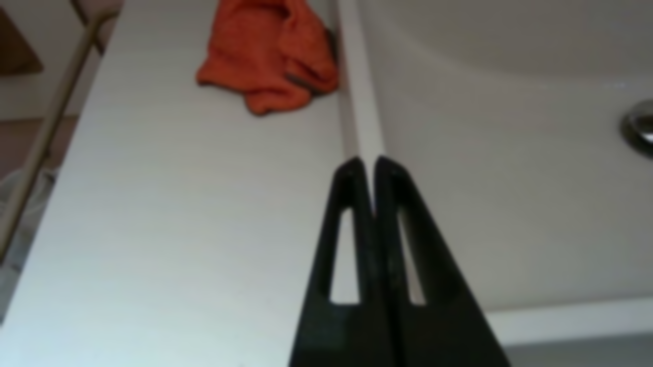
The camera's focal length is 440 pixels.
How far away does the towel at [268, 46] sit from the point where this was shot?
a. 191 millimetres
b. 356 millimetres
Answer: b.
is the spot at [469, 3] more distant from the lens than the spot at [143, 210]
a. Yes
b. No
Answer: a.
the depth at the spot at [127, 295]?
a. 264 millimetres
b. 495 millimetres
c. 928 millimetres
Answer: a.
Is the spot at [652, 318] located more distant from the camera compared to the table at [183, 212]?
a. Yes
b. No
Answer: b.
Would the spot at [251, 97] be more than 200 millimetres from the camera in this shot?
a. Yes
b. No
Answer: a.
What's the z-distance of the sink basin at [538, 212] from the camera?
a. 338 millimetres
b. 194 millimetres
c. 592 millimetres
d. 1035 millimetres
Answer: a.
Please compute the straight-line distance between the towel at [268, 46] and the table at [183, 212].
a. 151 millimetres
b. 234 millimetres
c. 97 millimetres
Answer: a.
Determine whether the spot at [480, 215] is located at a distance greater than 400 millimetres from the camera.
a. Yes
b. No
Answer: b.
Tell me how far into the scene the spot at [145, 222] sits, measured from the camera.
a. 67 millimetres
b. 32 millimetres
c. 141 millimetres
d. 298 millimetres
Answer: d.
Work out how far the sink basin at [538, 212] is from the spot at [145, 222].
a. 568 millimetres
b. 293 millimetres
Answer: b.
